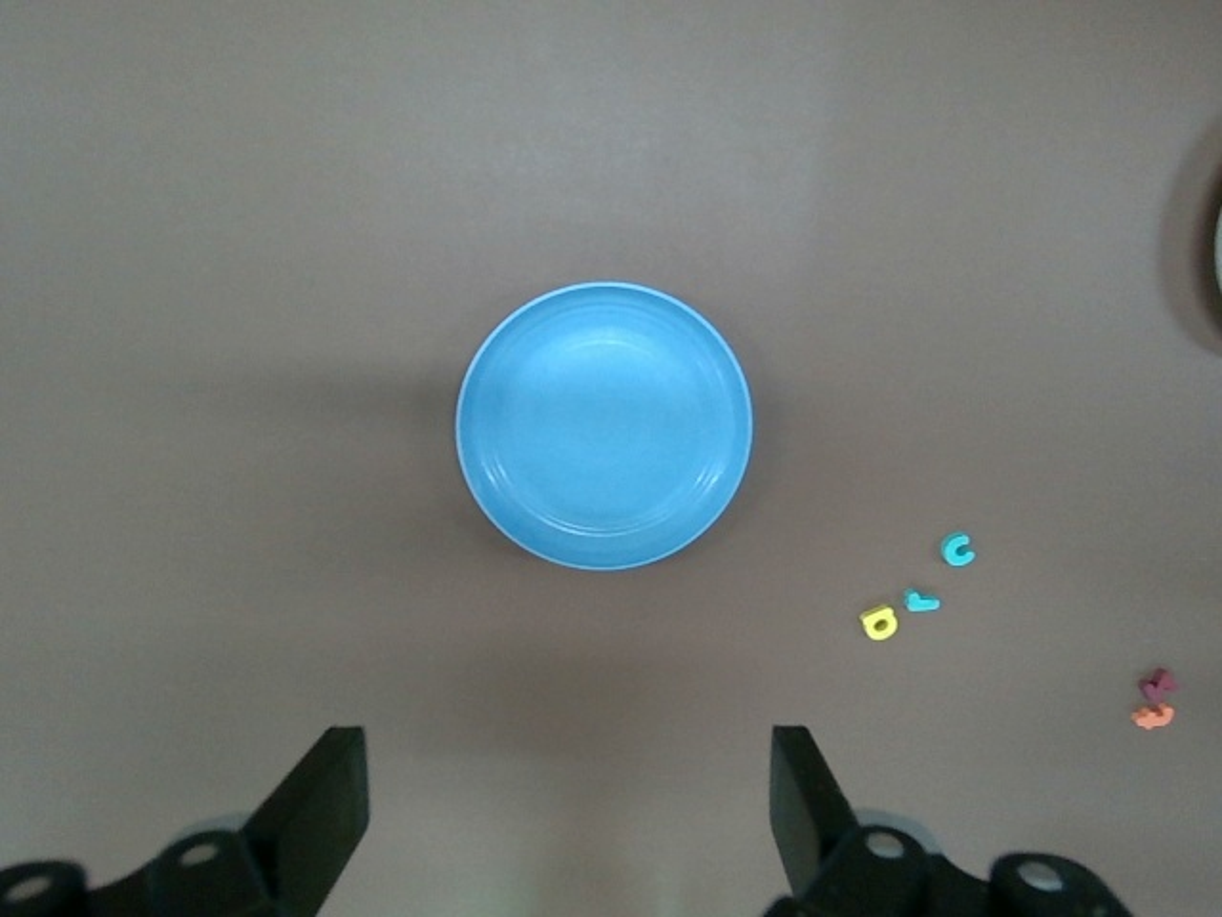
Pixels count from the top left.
Am I right that the blue plate is wider than 500 mm? Yes or no? no
